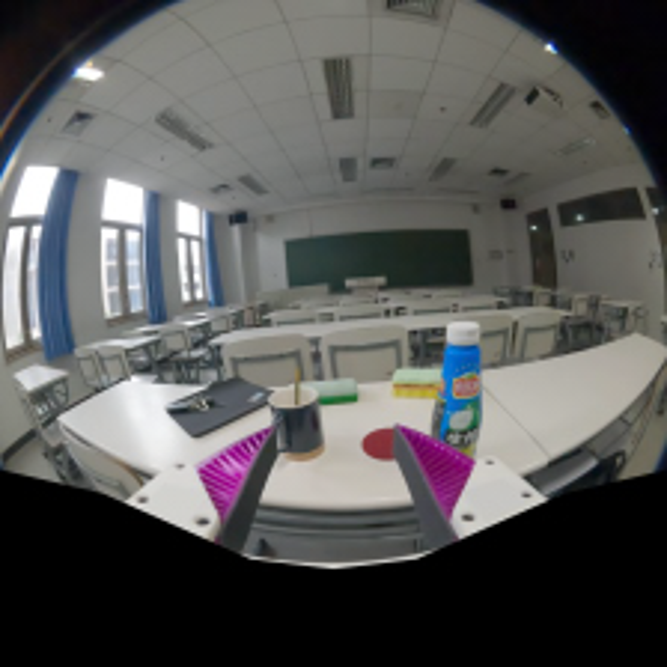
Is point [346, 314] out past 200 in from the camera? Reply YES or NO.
NO.
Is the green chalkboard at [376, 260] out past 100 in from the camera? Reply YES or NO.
YES.
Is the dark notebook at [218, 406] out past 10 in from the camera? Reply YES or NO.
YES.
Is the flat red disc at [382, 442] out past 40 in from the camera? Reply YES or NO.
NO.
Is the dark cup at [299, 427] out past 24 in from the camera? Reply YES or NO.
NO.
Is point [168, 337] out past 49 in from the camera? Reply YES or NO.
YES.
